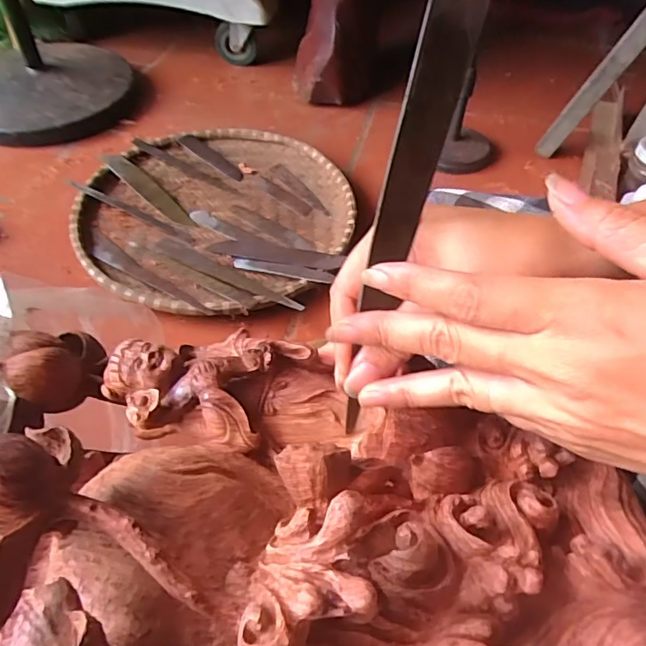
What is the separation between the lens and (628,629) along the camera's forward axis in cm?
15.0

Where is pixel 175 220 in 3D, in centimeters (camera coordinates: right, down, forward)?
(-18.3, -12.7, 64.1)

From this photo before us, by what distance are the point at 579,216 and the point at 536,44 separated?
100.4cm

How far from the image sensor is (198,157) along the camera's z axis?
0.716m

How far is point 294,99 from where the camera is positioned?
841 mm

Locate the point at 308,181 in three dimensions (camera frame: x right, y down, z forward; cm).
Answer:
(-2.0, -19.2, 70.7)

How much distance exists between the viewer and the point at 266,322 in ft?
1.814

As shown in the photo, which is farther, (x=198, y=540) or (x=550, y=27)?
(x=550, y=27)

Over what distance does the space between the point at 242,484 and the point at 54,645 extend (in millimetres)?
79

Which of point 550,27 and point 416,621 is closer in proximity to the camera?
point 416,621

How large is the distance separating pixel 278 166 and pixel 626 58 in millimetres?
448

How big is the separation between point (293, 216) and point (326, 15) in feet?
1.100

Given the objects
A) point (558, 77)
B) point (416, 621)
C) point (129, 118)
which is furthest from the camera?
point (558, 77)

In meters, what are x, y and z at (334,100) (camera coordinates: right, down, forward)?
(0.018, -0.353, 0.822)

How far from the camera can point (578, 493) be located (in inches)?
9.31

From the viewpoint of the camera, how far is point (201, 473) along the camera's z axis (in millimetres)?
191

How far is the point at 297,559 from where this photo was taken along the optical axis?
14.0 cm

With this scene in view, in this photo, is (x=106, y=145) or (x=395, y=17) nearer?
(x=106, y=145)

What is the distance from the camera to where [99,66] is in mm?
781

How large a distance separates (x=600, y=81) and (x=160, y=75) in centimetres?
65.8

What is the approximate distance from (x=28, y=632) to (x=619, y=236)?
222 millimetres

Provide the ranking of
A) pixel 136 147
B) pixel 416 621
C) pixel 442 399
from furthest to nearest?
pixel 136 147
pixel 442 399
pixel 416 621

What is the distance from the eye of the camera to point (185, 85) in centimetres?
84.0
